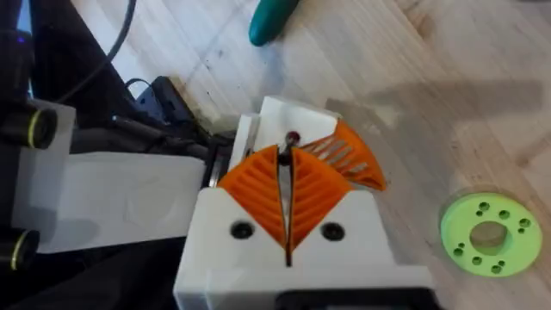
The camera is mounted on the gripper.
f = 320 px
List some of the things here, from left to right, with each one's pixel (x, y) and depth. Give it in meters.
- dark green object: [270, 17]; 0.361 m
- green round disc: [522, 244]; 0.315 m

